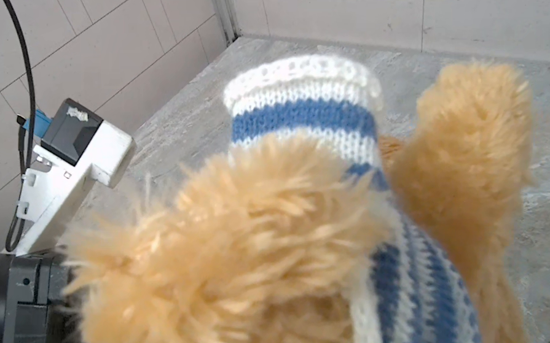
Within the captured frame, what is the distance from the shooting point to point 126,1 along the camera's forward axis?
73.3cm

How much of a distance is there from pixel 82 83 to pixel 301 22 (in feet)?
1.399

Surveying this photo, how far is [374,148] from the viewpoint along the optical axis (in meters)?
0.104

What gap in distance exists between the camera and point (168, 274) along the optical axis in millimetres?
75

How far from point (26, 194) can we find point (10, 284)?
59 millimetres

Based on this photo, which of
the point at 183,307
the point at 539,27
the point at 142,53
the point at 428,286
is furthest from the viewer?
the point at 142,53

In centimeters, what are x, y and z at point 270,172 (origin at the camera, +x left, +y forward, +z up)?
(0.2, 8.0, 0.0)

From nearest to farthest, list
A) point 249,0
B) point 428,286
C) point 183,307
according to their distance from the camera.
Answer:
1. point 183,307
2. point 428,286
3. point 249,0

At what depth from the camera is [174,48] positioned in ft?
2.757

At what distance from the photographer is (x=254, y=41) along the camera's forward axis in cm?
86.0

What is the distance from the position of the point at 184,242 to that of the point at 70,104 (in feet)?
0.596

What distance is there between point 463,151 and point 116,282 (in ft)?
0.355

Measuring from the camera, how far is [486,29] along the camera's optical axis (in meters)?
0.659

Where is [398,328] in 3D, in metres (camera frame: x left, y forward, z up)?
(-0.023, 0.088, -0.030)

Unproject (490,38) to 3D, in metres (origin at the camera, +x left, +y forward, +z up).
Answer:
(-0.291, 0.662, 0.173)

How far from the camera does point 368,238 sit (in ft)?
0.279

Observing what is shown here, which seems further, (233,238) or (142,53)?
(142,53)

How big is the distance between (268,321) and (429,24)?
0.701 m

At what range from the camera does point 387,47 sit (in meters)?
0.752

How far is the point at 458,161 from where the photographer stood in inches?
5.39

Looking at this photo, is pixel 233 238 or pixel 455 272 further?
pixel 455 272

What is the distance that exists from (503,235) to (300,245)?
83 mm

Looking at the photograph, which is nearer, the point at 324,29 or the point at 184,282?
the point at 184,282
